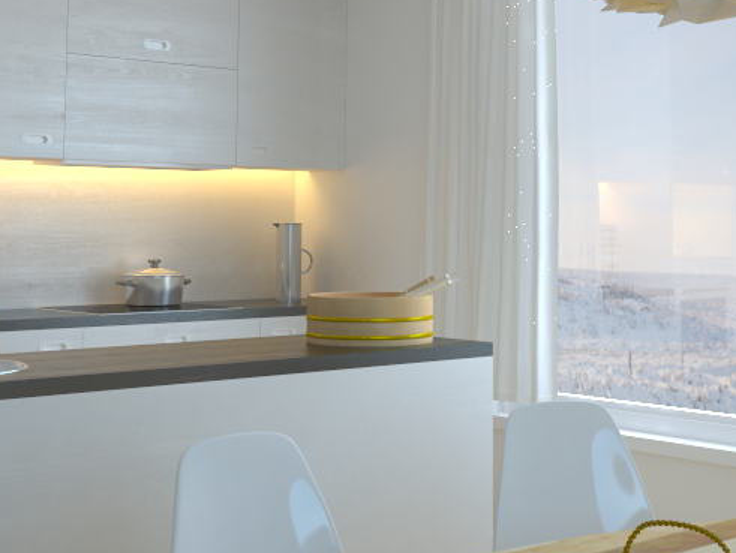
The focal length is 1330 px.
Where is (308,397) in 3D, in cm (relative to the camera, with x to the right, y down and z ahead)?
(-15, 31, 353)

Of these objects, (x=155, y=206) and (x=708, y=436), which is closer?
(x=708, y=436)

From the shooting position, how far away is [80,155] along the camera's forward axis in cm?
528

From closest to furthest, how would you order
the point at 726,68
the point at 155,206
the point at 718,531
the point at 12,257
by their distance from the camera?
the point at 718,531 < the point at 726,68 < the point at 12,257 < the point at 155,206

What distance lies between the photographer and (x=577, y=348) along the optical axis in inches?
204

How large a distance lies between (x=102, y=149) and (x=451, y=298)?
1.53 m

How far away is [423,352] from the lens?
3784 millimetres

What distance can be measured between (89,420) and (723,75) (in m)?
2.61

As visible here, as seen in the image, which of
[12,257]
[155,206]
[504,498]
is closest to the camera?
[504,498]

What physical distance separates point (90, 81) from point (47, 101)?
8.0 inches

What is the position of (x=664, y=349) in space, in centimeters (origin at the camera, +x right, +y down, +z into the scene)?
(108, 27, 486)

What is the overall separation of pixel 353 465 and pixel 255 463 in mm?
1077

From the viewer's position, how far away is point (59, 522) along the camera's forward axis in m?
3.10

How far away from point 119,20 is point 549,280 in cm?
202

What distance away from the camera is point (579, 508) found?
9.83ft

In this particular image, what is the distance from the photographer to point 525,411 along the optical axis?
2990 mm

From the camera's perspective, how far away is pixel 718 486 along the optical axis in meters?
4.59

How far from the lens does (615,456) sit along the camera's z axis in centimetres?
303

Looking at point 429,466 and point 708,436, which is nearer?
point 429,466

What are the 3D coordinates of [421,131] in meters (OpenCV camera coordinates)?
(0.23, -0.63, 5.71)

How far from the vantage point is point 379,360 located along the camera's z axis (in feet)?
12.1

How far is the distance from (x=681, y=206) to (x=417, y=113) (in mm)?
1411

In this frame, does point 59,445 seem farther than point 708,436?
No
